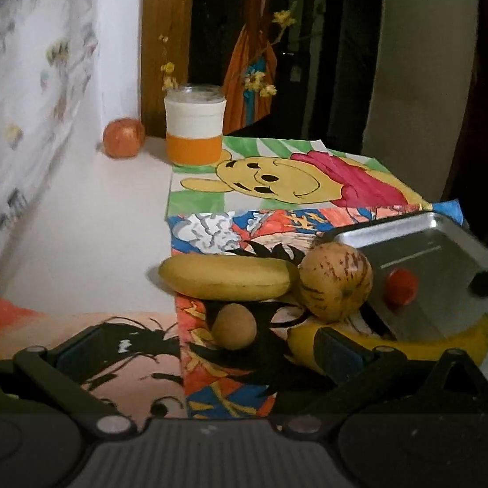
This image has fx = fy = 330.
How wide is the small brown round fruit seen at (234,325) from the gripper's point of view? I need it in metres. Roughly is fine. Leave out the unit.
0.03
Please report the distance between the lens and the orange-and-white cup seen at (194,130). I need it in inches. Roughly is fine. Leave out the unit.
16
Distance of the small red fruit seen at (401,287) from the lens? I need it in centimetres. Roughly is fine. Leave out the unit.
22
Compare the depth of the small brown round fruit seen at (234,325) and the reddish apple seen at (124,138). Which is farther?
reddish apple
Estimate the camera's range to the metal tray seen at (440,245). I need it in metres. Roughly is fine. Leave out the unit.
0.30
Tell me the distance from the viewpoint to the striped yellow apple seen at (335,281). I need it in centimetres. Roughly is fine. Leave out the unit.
20
